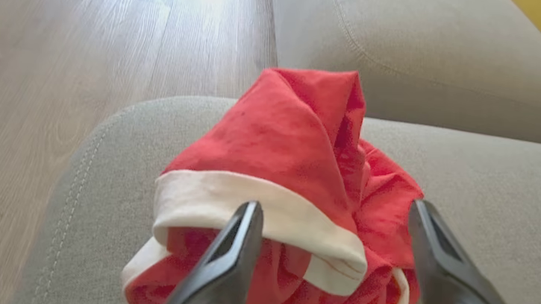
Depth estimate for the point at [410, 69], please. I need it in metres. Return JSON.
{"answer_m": 0.500}

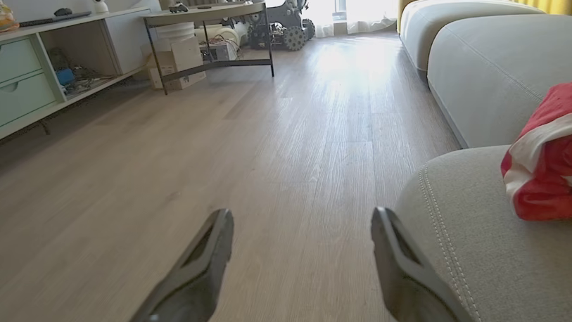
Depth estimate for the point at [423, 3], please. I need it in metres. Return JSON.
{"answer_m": 2.181}

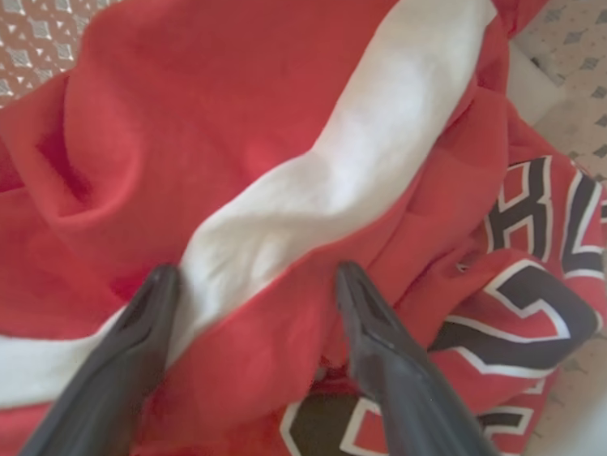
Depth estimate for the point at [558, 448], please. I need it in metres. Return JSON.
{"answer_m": 0.136}

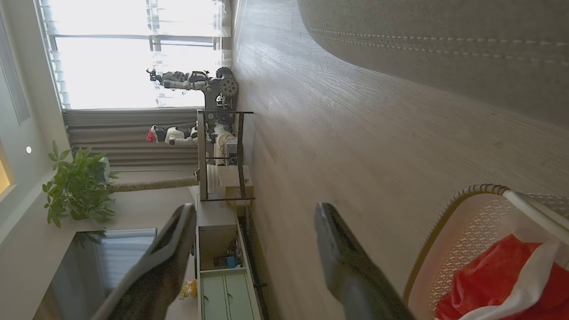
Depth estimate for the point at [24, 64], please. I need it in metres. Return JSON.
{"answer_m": 3.299}

